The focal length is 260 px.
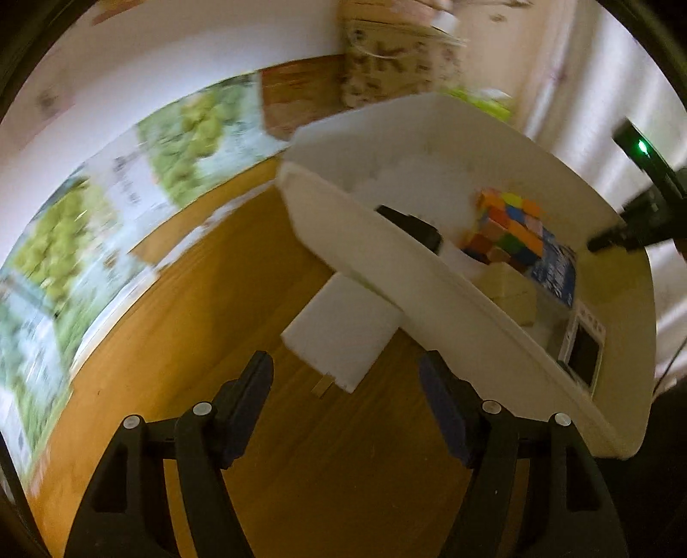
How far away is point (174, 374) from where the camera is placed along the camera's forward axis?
0.508 feet

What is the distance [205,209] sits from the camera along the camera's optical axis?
9.20 inches

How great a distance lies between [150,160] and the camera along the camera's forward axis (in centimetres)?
19.6

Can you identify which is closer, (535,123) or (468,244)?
(468,244)

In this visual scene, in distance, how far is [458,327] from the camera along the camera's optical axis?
0.400 ft

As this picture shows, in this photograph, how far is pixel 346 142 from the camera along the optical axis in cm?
19.3

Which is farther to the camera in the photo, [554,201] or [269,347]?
[554,201]

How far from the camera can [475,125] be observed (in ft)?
0.771

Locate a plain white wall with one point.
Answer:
[180,65]

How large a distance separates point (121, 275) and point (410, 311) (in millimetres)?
261

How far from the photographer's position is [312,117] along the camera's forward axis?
1.103 ft

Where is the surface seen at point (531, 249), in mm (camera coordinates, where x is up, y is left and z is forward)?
(27, -136, 156)

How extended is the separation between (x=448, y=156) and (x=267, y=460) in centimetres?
36.1

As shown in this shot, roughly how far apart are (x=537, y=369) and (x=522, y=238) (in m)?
0.108

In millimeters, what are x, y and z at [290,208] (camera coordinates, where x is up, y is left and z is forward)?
(55, 38, 179)

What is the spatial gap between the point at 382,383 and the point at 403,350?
2.7cm

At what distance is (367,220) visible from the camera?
12.2 cm
